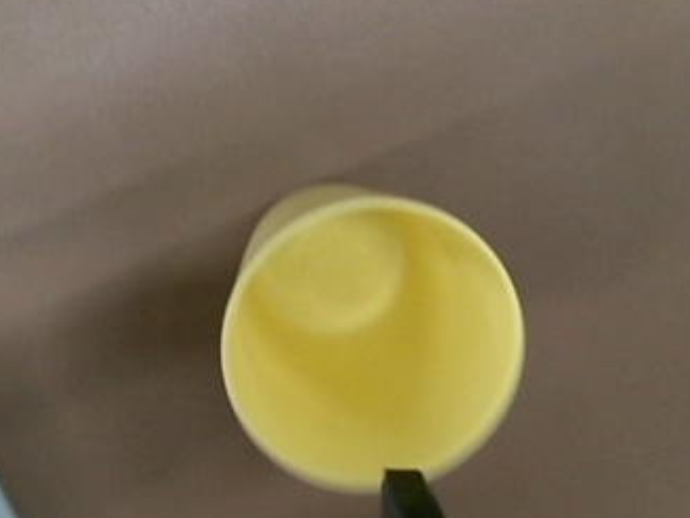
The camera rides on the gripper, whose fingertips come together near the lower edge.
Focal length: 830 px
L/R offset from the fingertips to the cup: 60 millimeters right
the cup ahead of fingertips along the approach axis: 126 millimeters
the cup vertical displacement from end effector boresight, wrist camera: 6 millimeters up
